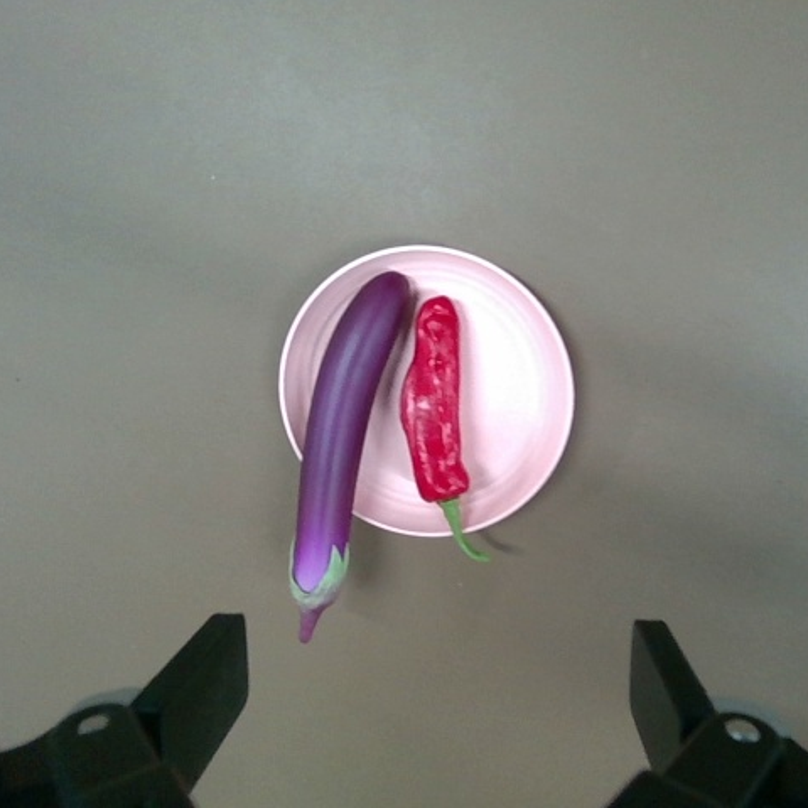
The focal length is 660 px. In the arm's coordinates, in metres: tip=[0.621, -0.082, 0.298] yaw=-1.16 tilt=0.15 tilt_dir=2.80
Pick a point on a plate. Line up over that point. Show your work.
Plate: pixel (520, 405)
Going straight down, the gripper lands at: (508, 417)
Error right in the image ≈ 0.008 m
Error up in the image ≈ 0.008 m
Image right, in the arm's axes = (cos(yaw), sin(yaw)) = (cos(-1.16), sin(-1.16)) = (0.399, -0.917)
Image up, in the arm's axes = (-sin(yaw), cos(yaw)) = (0.917, 0.399)
Move = error right · image right + error up · image up = 0.008 · (0.399, -0.917) + 0.008 · (0.917, 0.399) = (0.011, -0.004) m
Goal = tip + move = (0.621, -0.082) + (0.011, -0.004) = (0.632, -0.086) m
Distance to move = √(0.011² + (-0.004)²) = 0.012 m
Lined up before moving (within 0.02 m)? 0.012 < 0.02, so yes
